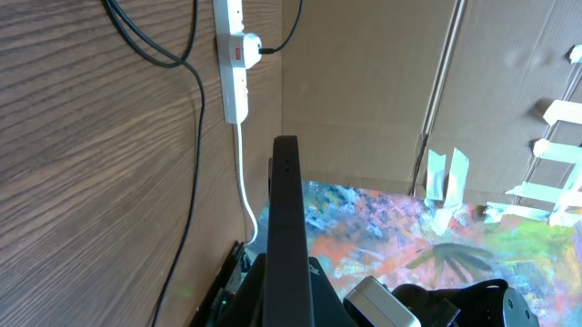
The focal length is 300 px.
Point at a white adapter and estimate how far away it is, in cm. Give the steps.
Position in the image: (239, 44)
Edge pixels: (219, 62), (260, 58)
Apparent size = √((260 − 219)² + (62 − 58)²) = 41 px
Real size ≈ 6.5 cm
Distance = focal length × real size ÷ apparent size = 300 × 6.5 ÷ 41 = 47.6 cm
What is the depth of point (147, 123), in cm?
32.8
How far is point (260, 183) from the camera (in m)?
0.789
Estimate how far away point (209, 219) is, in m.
0.512
